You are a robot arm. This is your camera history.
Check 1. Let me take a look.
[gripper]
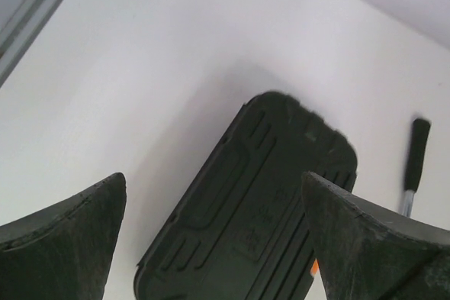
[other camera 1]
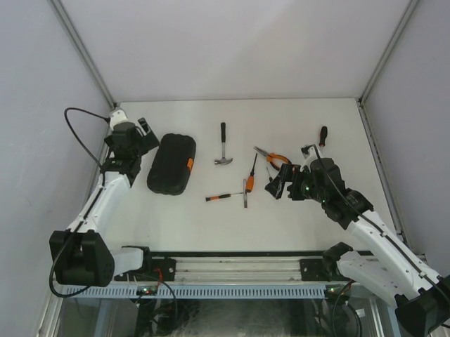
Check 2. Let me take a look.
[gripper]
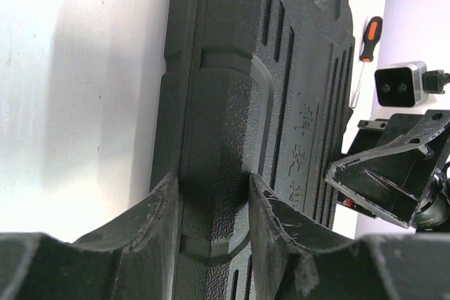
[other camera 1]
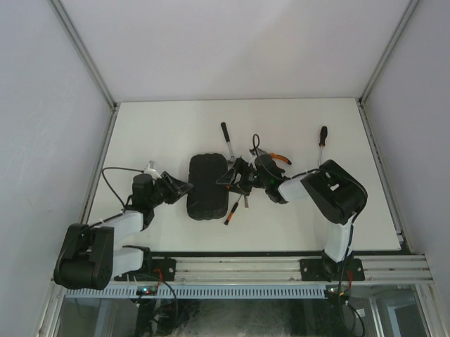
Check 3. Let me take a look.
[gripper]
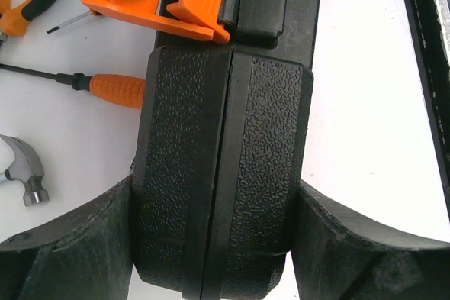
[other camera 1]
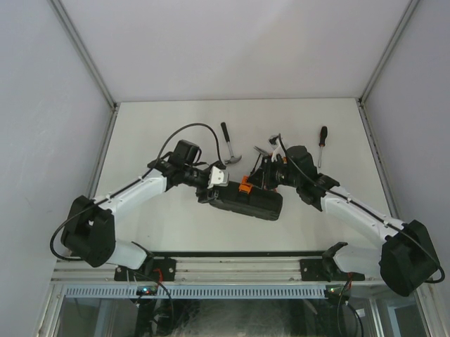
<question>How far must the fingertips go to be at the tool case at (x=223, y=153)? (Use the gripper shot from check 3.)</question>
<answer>4.4 cm</answer>
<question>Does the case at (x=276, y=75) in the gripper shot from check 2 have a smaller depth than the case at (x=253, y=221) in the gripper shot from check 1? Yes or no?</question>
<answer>yes</answer>
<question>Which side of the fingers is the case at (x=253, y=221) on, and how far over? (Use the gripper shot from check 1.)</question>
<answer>3.6 cm right</answer>
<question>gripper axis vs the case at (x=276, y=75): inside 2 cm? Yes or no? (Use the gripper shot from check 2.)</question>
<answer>no</answer>
